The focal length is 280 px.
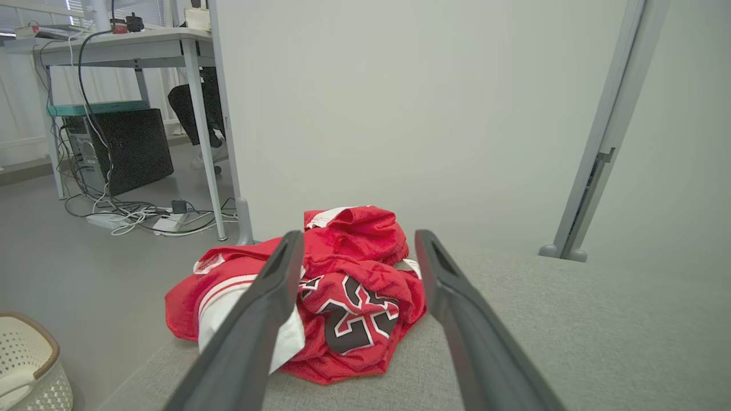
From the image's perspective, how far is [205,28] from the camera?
3.184 ft

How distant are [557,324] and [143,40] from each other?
58.73 inches

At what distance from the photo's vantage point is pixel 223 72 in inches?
31.78

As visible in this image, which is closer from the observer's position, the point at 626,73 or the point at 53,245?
the point at 626,73

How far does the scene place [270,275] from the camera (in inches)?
3.30

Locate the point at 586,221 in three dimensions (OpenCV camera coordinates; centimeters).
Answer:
(55.2, 0.9, 69.0)

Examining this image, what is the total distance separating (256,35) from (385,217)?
2.306 feet

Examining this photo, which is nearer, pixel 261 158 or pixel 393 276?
pixel 393 276

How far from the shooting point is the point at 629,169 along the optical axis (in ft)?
2.03

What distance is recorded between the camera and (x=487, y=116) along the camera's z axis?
2.186ft

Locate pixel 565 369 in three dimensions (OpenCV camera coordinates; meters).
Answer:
(0.174, 0.132, 0.238)

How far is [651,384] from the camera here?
0.22m

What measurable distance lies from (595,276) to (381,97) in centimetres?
58.9

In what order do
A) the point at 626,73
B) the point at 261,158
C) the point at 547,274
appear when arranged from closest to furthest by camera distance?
1. the point at 547,274
2. the point at 626,73
3. the point at 261,158

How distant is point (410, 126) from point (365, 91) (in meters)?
0.15

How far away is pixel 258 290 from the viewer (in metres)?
0.08

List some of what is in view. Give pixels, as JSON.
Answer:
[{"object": "perforated white basket", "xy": [28, 365]}]

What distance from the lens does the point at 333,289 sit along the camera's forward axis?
0.22 meters
